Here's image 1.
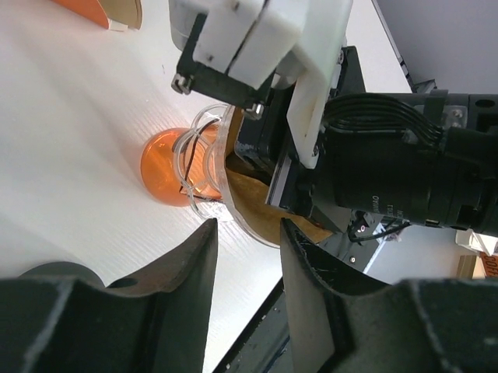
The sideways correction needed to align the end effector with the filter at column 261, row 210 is 0.8 cm right.
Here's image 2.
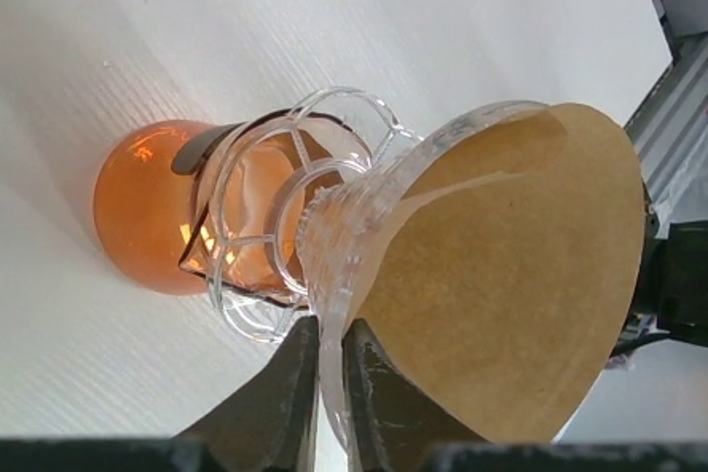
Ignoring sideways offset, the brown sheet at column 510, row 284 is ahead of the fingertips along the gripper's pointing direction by 3.6 cm.
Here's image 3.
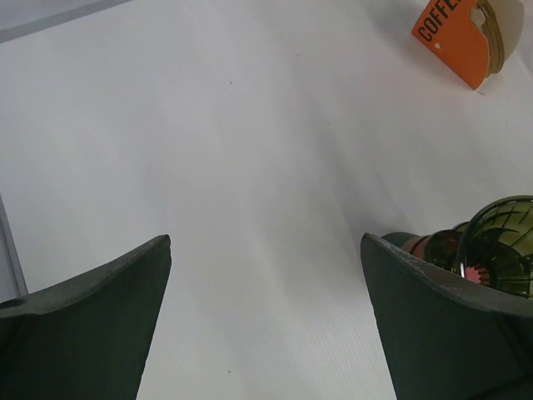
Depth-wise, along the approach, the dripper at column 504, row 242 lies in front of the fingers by 4.8 cm.
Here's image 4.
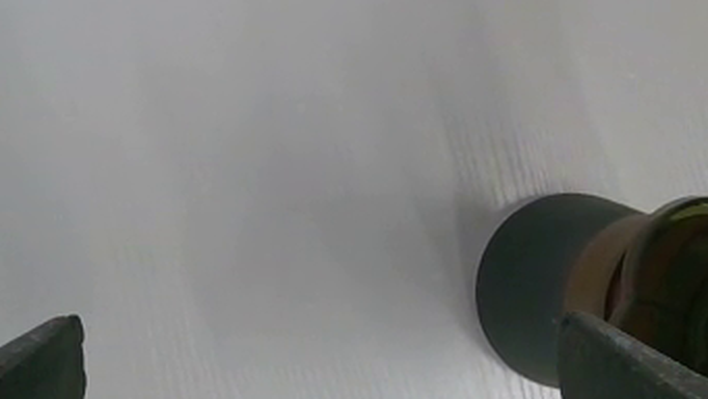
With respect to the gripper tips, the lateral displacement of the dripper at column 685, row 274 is 10.5 cm right.
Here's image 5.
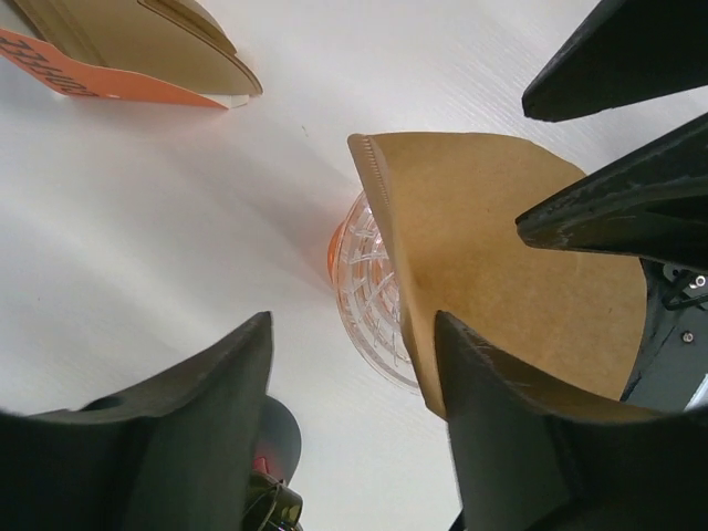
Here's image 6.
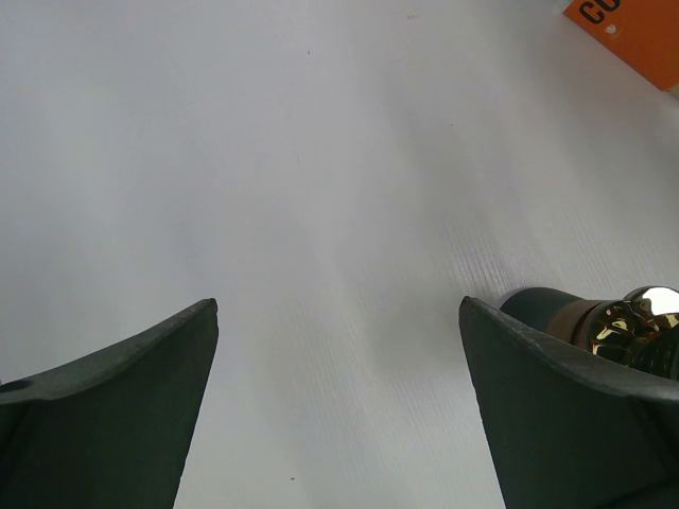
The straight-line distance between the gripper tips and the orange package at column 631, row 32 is 42.2 cm.
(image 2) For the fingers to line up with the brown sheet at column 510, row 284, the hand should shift 5.6 cm right.
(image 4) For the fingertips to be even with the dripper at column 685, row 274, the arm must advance 5.8 cm.
